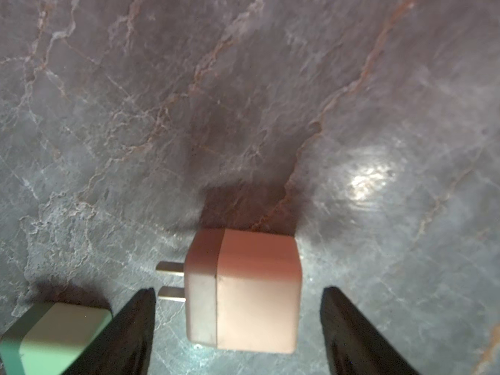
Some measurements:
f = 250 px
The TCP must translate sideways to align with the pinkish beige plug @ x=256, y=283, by 0.3 inches to the right.
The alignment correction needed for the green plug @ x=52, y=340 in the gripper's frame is 3.5 inches to the left and 1.6 inches down.
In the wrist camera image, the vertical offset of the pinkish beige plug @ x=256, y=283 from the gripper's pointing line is 0.3 inches up.
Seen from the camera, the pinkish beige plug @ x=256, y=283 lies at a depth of 3.7 inches.
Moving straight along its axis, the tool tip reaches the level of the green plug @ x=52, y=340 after 0.4 inches.
